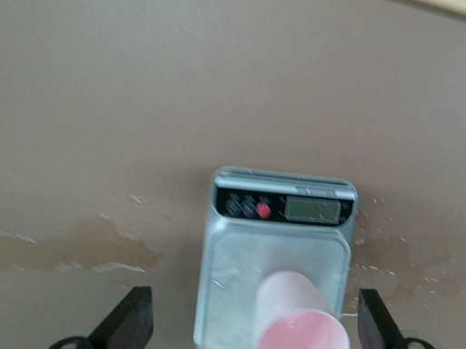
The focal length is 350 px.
Q1. Distance, please: fingertips to the steel scale at 249,278. Answer in cm.
A1. 19.1

